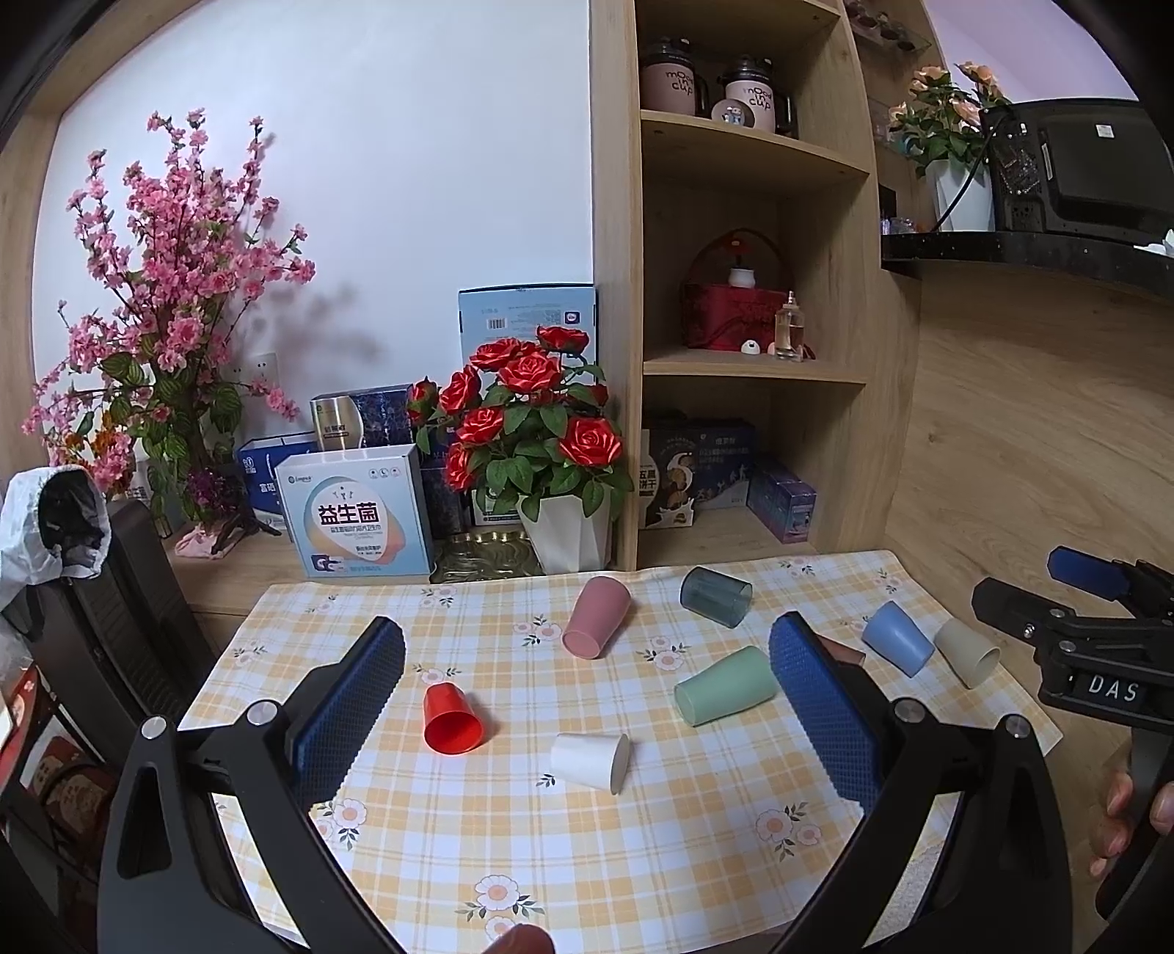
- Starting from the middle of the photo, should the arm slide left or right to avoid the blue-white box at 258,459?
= right
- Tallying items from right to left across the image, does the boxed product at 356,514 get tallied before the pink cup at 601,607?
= no
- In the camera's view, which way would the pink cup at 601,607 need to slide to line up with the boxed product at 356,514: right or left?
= left
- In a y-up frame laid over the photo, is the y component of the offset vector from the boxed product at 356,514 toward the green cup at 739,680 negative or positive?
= negative
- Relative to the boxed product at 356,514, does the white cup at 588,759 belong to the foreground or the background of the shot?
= the foreground
